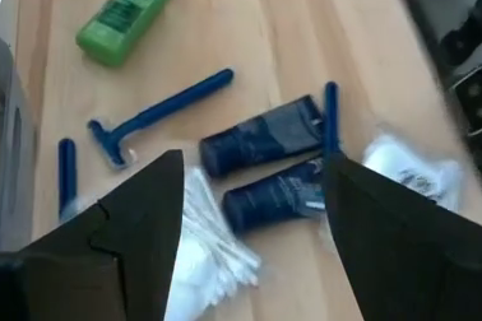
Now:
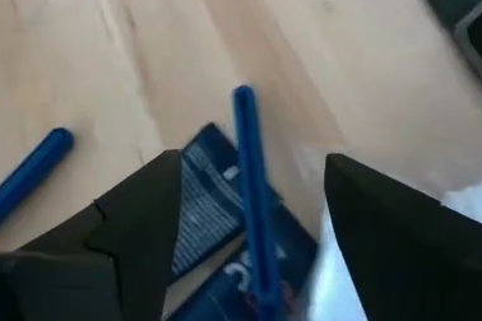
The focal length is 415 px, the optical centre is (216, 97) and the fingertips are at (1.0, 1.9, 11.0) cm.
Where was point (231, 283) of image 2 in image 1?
[310, 168]
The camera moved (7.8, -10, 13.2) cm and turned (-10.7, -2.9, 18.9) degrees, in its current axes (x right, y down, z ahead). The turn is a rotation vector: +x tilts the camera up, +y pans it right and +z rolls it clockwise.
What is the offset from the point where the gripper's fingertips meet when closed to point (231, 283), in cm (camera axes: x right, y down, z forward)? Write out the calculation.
Same point in image 1: (310, 168)
Lens distortion: small
Corrected for the turn = (310, 168) rotated by (10.7, 2.9, -18.9) degrees = (337, 54)
Parallax in y = 54 - 283 = -229 px
Pixels from centre = 54 - 97 = -43 px
Depth = (focal length * move down - pixels from centre * move ahead) / parallax = (415 * (-10) - (-43) * 13.2) / (-229) = (-4150 - (-567.6)) / (-229) = -3582.4 / (-229) = 15.6 cm
Right of the camera = (x - centre x) * depth / focal length = (231 - 216) * 15.6 / 415 = 0.6 cm
Down from the camera = (y - centre y) * depth / focal length = (283 - 97) * 15.6 / 415 = 7.0 cm
From the fingertips = (right, down, depth) - fingertips = (0.6, 7.0, 15.6) - (1.0, 1.9, 11.0) = (-0.4, 5.1, 4.6) cm
Between the fingers? no
